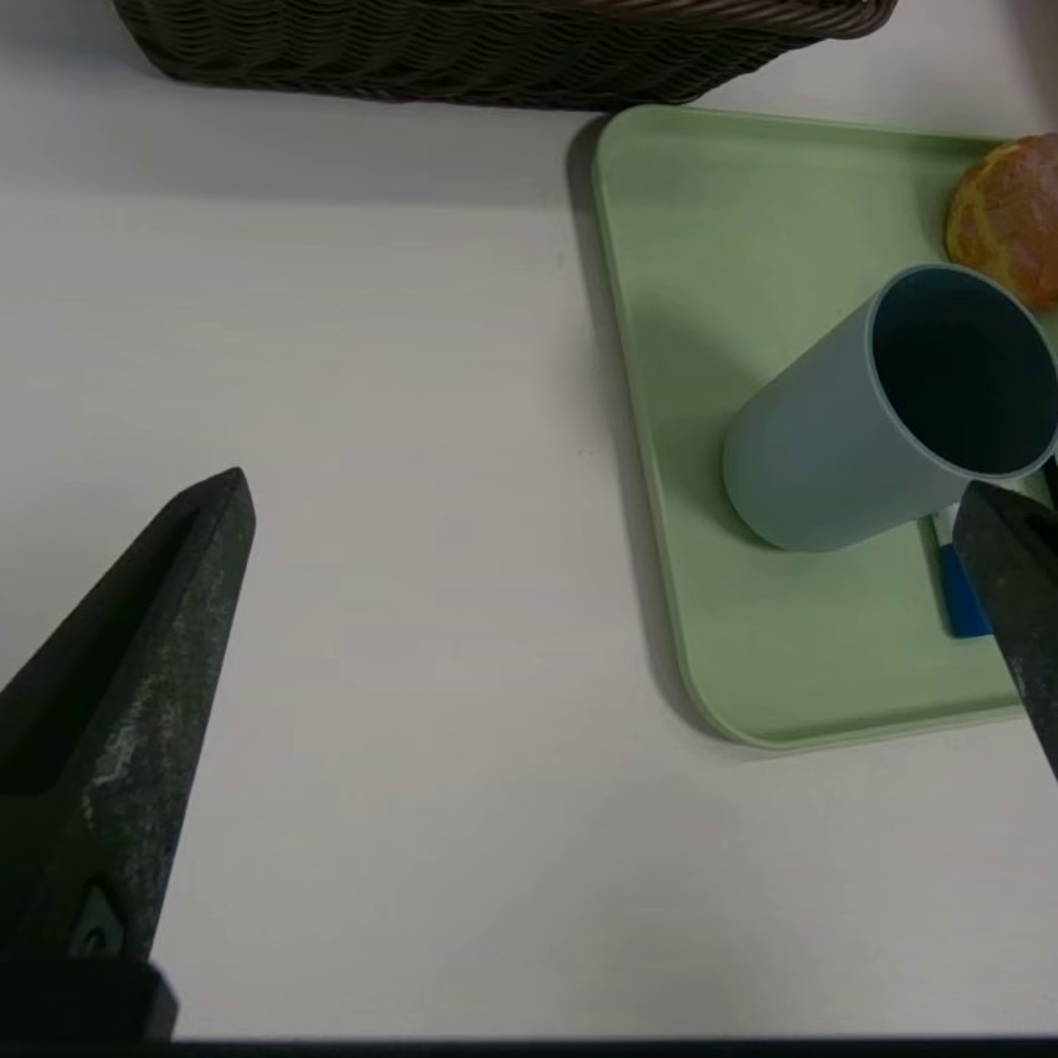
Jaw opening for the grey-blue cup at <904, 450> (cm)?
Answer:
6.7 centimetres
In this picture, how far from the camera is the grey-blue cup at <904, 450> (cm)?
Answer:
27.4 centimetres
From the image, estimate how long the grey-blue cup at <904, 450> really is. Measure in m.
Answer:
0.112 metres
